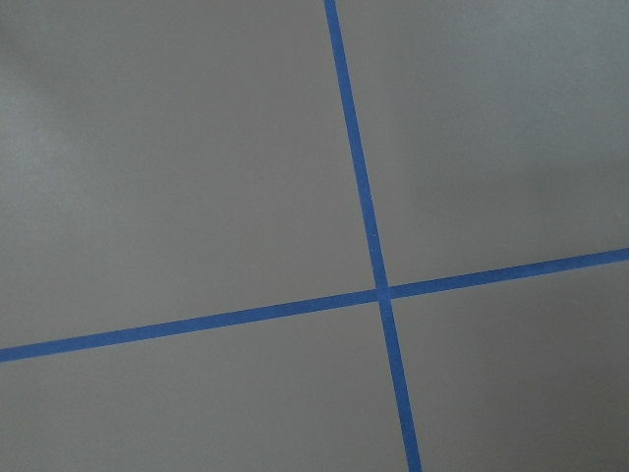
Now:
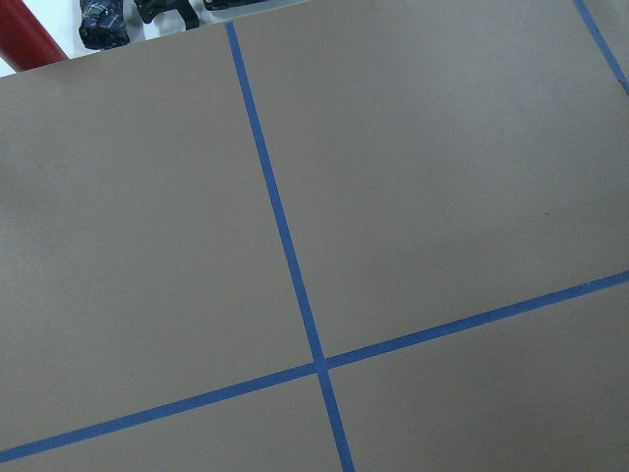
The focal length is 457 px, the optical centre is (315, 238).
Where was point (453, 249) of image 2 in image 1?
[550, 180]
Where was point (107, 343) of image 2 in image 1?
[140, 241]
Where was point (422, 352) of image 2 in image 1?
[500, 292]
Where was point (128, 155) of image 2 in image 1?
[176, 25]
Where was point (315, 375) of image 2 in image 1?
[377, 303]
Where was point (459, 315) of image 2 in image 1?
[548, 255]
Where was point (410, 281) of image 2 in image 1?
[496, 211]
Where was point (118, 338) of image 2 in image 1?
[153, 237]
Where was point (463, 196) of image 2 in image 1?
[568, 120]
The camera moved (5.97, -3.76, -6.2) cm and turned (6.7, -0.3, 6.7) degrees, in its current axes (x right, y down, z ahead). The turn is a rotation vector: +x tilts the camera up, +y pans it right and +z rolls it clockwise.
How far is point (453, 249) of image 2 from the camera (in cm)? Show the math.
Same point in image 1: (550, 180)
Lens distortion: small
Without the rotation = (550, 180) rotated by (-6.7, 0.3, -6.7) degrees = (545, 207)
Shift in x = 545 - 453 = 92 px
Pixels from centre = 545 - 315 = 230 px
Depth = (focal length * move right - pixels from centre * move ahead) / shift = (457 * 5.97 - 230 * (-6.2)) / 92 = (2728.29 - (-1426)) / 92 = 4154.29 / 92 = 45.2 cm
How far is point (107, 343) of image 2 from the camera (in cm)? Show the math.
Same point in image 1: (140, 241)
Lens distortion: small
Without the rotation = (140, 241) rotated by (-6.7, 0.3, -6.7) degrees = (146, 315)
Shift in x = 146 - 107 = 39 px
Pixels from centre = 146 - 315 = -169 px
Depth = (focal length * move right - pixels from centre * move ahead) / shift = (457 * 5.97 - (-169) * (-6.2)) / 39 = (2728.29 - 1047.8) / 39 = 1680.49 / 39 = 43.1 cm
